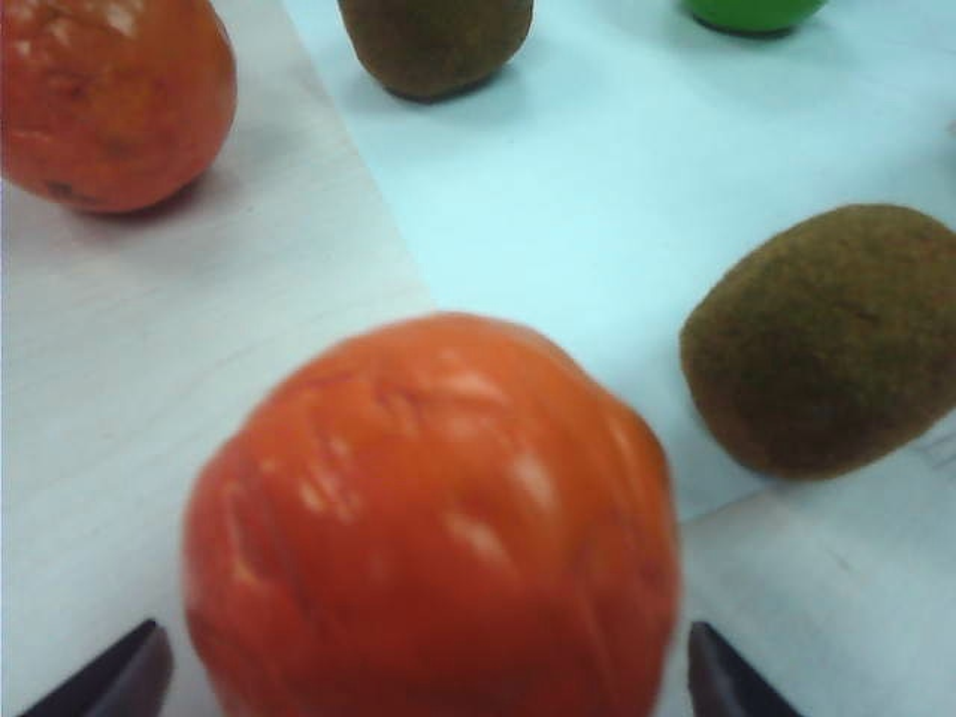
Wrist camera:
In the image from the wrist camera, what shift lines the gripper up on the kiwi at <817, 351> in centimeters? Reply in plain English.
It needs 7.3 cm to the right and 1.6 cm up.
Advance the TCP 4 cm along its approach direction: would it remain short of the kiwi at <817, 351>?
Yep
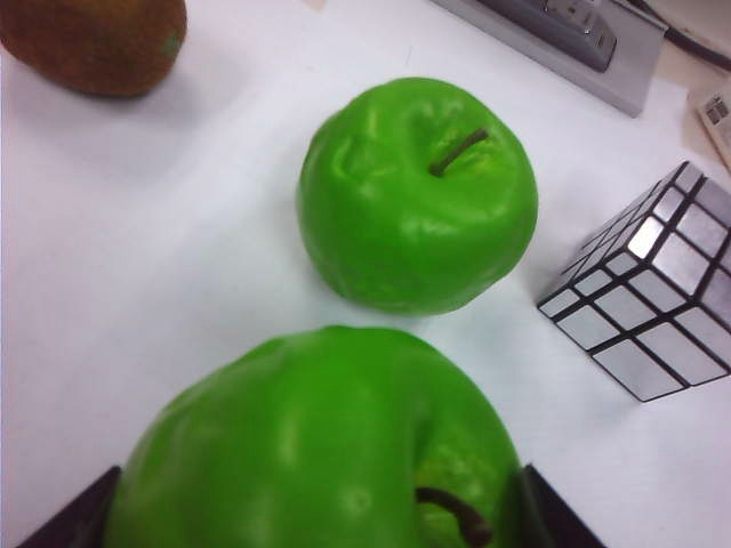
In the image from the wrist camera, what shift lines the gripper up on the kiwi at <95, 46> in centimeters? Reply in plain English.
It needs 8.9 cm to the left and 5.4 cm up.
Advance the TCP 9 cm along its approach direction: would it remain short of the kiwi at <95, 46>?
Yep
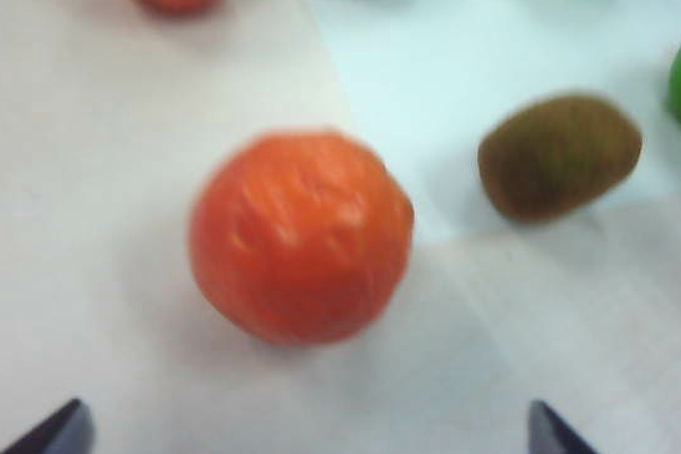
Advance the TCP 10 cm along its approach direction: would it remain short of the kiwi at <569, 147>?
Yep
